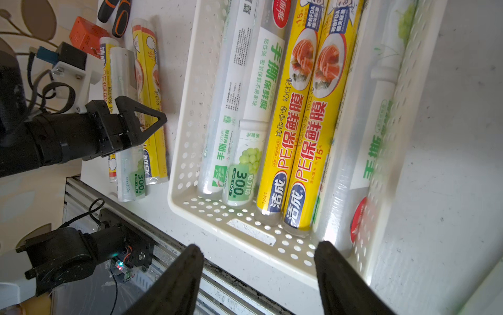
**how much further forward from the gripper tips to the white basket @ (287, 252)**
~7.2 centimeters

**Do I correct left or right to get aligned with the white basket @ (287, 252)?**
right

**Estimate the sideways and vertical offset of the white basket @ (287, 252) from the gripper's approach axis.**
3.8 centimeters to the right and 9.4 centimeters down

